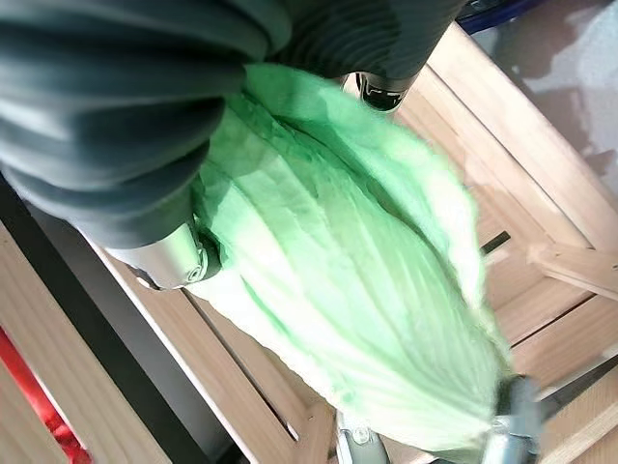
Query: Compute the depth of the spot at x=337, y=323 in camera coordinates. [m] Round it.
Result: Around 0.10 m.
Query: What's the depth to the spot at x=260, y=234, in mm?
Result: Around 90 mm.
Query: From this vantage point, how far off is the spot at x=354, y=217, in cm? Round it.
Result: Around 9 cm.
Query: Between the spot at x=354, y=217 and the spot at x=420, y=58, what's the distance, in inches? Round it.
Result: Around 2 in.
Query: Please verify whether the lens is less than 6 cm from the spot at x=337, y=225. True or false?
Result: False.
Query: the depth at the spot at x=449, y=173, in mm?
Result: Around 96 mm.
